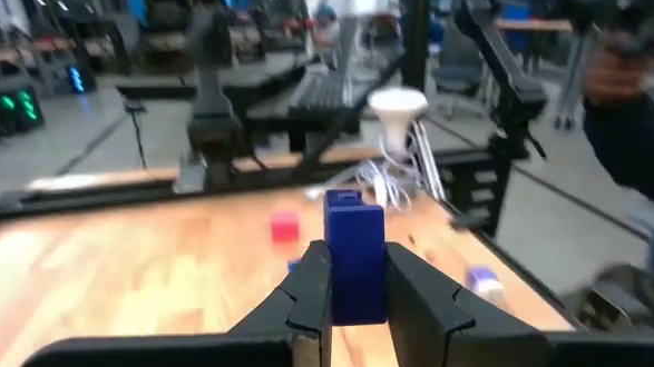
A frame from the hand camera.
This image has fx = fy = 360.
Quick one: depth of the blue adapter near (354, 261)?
From where the picture was taken, the blue adapter near (354, 261) is about 0.10 metres away.

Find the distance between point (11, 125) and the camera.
The z-distance from the camera to point (11, 125) is 3.99 metres.

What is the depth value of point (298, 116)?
The distance from the camera to point (298, 116) is 0.85 metres.

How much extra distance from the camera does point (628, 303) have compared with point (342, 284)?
Relative to point (342, 284), point (628, 303) is further back by 0.22 metres.

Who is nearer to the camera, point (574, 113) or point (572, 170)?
Between point (574, 113) and point (572, 170), the one closer to the camera is point (572, 170).

